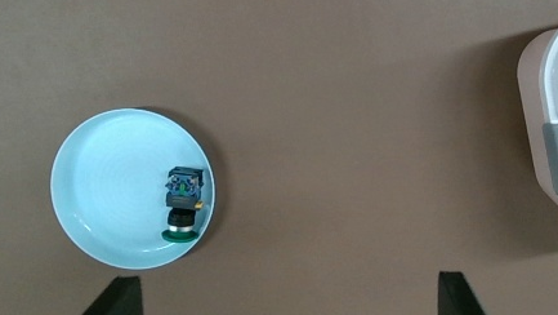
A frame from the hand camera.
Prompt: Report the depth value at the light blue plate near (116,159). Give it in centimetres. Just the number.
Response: 56.8

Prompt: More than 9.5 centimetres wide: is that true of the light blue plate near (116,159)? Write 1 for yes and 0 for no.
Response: 1

